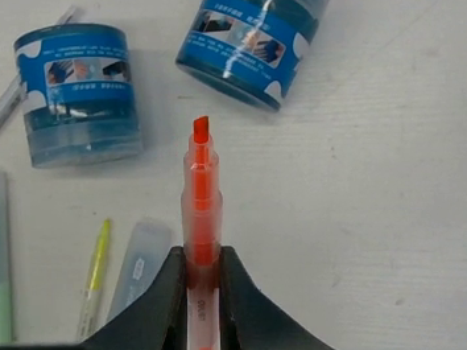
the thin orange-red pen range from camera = 11.7 cm.
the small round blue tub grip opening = 5.7 cm.
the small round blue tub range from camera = 27.1 cm.
